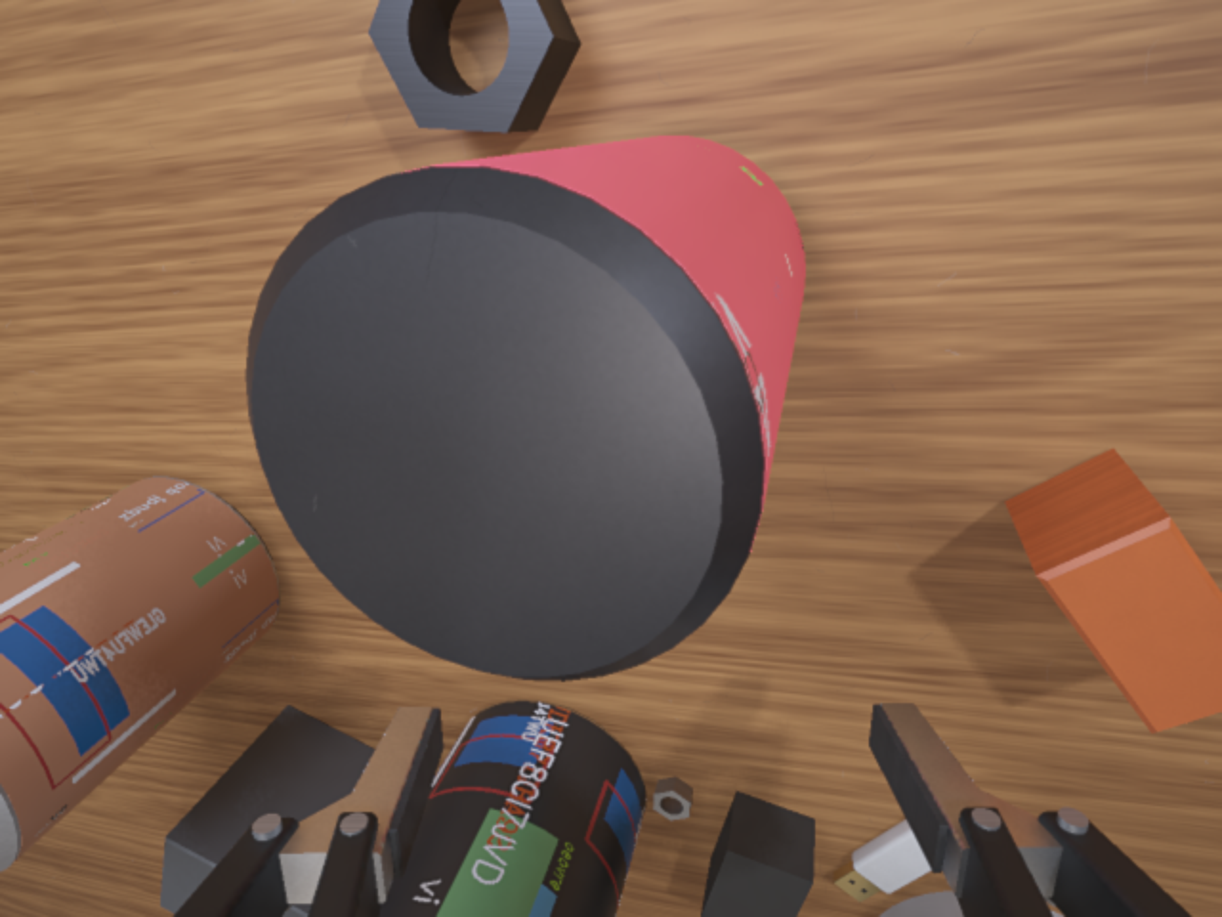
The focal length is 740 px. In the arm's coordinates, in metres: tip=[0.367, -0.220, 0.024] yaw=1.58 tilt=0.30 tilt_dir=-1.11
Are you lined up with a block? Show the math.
Block: pixel (760, 862)
Spot straight below the gripper: (704, 562)
Error right in the image: about 0.026 m
Error up in the image: about -0.093 m
Image right, in the arm's axes = (cos(yaw), sin(yaw)) = (cos(1.58), sin(1.58)) = (-0.009, 1.000)
Image up, in the arm's axes = (-sin(yaw), cos(yaw)) = (-1.000, -0.009)
Move = error right * image right + error up * image up = 0.026 * (-0.009, 1.000) + (-0.093) * (-1.000, -0.009) = (0.093, 0.027) m
Goal = tip + move = (0.367, -0.220) + (0.093, 0.027) = (0.460, -0.193) m
Distance to move = sqrt(0.093^2 + 0.027^2) = 0.097 m
Lined up (within 0.02 m)? 0.097 >= 0.02, so no
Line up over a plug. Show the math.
Plug: pixel (883, 864)
Spot straight below the gripper: (704, 562)
Error right in the image: about 0.065 m
Error up in the image: about -0.103 m
Image right, in the arm's axes = (cos(yaw), sin(yaw)) = (cos(1.58), sin(1.58)) = (-0.009, 1.000)
Image up, in the arm's axes = (-sin(yaw), cos(yaw)) = (-1.000, -0.009)
Move = error right * image right + error up * image up = 0.065 * (-0.009, 1.000) + (-0.103) * (-1.000, -0.009) = (0.102, 0.066) m
Goal = tip + move = (0.367, -0.220) + (0.102, 0.066) = (0.469, -0.154) m
Distance to move = sqrt(0.102^2 + 0.066^2) = 0.121 m
Already lined up (within 0.02 m)? 0.121 >= 0.02, so no
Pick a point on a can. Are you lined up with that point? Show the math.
Can: pixel (526, 820)
Spot straight below the gripper: (704, 562)
Error right in the image: about -0.043 m
Error up in the image: about -0.065 m
Image right, in the arm's axes = (cos(yaw), sin(yaw)) = (cos(1.58), sin(1.58)) = (-0.009, 1.000)
Image up, in the arm's axes = (-sin(yaw), cos(yaw)) = (-1.000, -0.009)
Move = error right * image right + error up * image up = -0.043 * (-0.009, 1.000) + (-0.065) * (-1.000, -0.009) = (0.065, -0.042) m
Goal = tip + move = (0.367, -0.220) + (0.065, -0.042) = (0.432, -0.262) m
Distance to move = sqrt(0.065^2 + (-0.042)^2) = 0.077 m
Lined up (within 0.02 m)? 0.077 >= 0.02, so no
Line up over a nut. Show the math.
Nut: pixel (676, 803)
Spot straight below the gripper: (704, 562)
Error right in the image: about -0.005 m
Error up in the image: about -0.102 m
Image right, in the arm's axes = (cos(yaw), sin(yaw)) = (cos(1.58), sin(1.58)) = (-0.009, 1.000)
Image up, in the arm's axes = (-sin(yaw), cos(yaw)) = (-1.000, -0.009)
Move = error right * image right + error up * image up = -0.005 * (-0.009, 1.000) + (-0.102) * (-1.000, -0.009) = (0.102, -0.004) m
Goal = tip + move = (0.367, -0.220) + (0.102, -0.004) = (0.469, -0.224) m
Distance to move = sqrt(0.102^2 + (-0.004)^2) = 0.102 m
Already lined up (within 0.02 m)? 0.102 >= 0.02, so no
